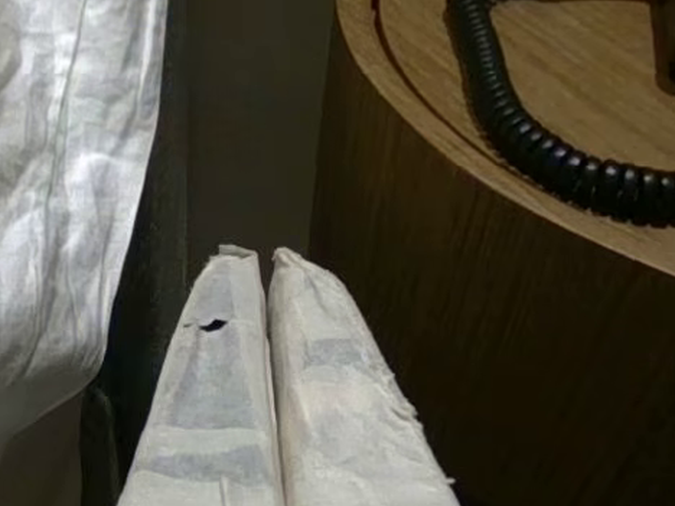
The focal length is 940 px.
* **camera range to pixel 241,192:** 90.6 centimeters
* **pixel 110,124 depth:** 38.4 centimeters
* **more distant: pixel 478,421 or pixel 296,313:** Pixel 478,421
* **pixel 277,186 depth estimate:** 90.4 centimeters
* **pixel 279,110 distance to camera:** 83.5 centimeters
